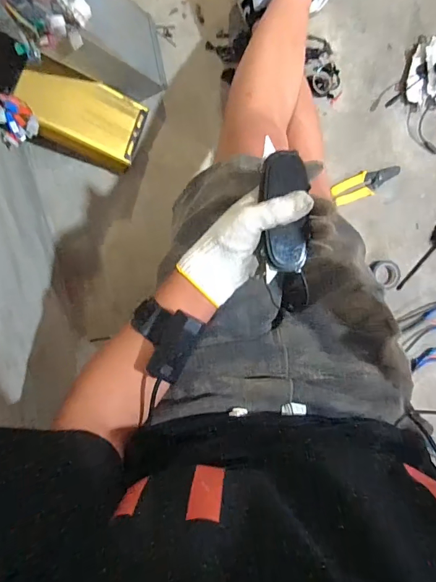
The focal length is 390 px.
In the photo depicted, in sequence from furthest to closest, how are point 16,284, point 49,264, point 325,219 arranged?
1. point 49,264
2. point 16,284
3. point 325,219

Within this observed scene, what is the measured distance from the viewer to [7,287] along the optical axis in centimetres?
51.9

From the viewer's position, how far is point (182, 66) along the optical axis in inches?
31.04

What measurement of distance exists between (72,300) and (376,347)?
544 millimetres

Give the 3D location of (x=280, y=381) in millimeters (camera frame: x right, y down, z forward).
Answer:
(66, 96, 412)

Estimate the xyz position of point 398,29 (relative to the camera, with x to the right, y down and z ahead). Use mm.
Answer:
(384, -556, 832)

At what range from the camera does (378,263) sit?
0.839m

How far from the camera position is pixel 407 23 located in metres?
0.835

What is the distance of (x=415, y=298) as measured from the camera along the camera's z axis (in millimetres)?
872

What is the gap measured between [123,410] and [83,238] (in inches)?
17.99

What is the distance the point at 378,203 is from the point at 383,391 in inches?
20.77

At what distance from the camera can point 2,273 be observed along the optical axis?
51.1 centimetres

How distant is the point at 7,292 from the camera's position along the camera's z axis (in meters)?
0.517

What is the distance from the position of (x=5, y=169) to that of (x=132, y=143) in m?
0.222

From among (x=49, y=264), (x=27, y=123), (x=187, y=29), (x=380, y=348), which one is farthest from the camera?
(x=187, y=29)

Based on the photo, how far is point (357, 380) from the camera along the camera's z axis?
0.441m

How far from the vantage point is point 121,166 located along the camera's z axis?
720 mm

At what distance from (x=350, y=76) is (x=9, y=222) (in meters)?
0.736

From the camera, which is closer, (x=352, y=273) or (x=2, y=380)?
(x=2, y=380)

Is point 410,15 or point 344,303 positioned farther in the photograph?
point 410,15

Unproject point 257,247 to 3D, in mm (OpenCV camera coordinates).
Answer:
(43, -48, 428)

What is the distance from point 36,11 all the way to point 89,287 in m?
0.436

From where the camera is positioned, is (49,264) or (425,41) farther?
(425,41)
